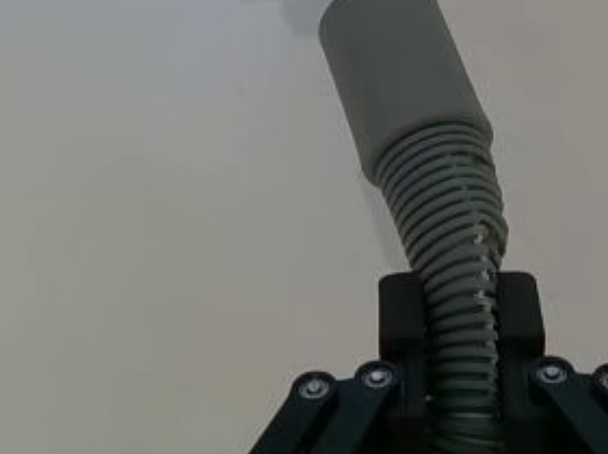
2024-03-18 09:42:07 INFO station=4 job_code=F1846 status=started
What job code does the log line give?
F1846
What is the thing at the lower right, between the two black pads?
It's a grey ribbed hose with a smooth cuff on its end.
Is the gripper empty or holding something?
Holding something.
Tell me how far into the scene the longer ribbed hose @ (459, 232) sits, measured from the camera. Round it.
~16cm
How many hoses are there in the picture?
Just one.
